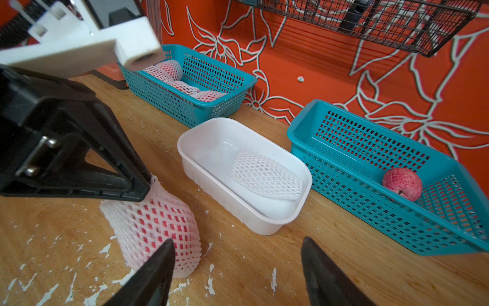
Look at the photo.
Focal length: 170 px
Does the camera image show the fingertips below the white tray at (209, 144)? yes
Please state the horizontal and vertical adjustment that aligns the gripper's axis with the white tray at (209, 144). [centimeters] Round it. 7 to the left, then 9 down
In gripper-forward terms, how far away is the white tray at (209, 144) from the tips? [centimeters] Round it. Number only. 31
